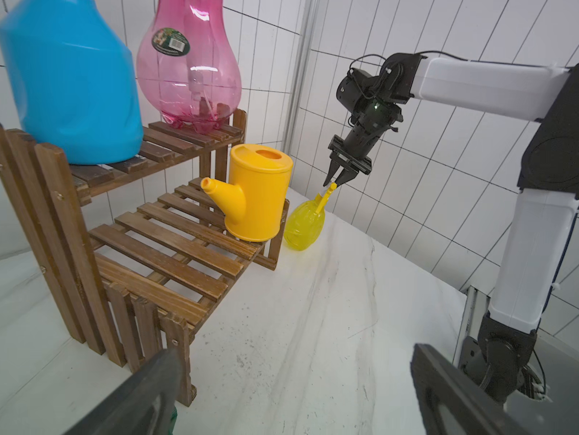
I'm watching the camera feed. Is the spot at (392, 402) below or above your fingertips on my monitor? The spot at (392, 402) appears below the fingertips in the image.
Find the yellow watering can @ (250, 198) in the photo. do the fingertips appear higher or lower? In the photo, the fingertips appear lower than the yellow watering can @ (250, 198).
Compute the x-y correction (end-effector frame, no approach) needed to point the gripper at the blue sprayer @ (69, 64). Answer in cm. The end effector points straight at the blue sprayer @ (69, 64) after shifting 16.8 cm left and 10.2 cm up.
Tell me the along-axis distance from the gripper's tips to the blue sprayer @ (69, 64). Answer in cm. In the pointing direction, the distance still to close between the jaws and the blue sprayer @ (69, 64) is 15.7 cm.
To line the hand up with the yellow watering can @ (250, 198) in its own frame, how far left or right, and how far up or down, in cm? Aligning the claw with the yellow watering can @ (250, 198) in gripper coordinates takes 4.9 cm left and 4.7 cm down.
